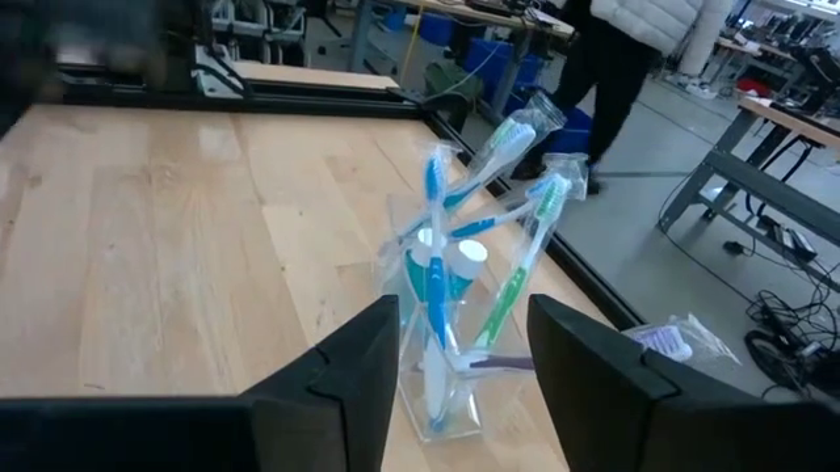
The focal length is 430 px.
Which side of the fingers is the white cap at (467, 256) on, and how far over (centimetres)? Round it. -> About 2 centimetres right.
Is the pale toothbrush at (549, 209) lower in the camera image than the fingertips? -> No.
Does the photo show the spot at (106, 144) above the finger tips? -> Yes.
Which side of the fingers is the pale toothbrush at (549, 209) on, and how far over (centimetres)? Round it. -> About 7 centimetres right.
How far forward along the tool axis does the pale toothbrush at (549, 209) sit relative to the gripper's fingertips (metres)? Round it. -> About 0.17 metres along the axis.
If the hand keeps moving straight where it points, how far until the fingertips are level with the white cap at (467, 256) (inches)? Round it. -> Approximately 7 inches.
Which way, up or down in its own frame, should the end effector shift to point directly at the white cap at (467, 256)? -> It's down in the gripper's frame.
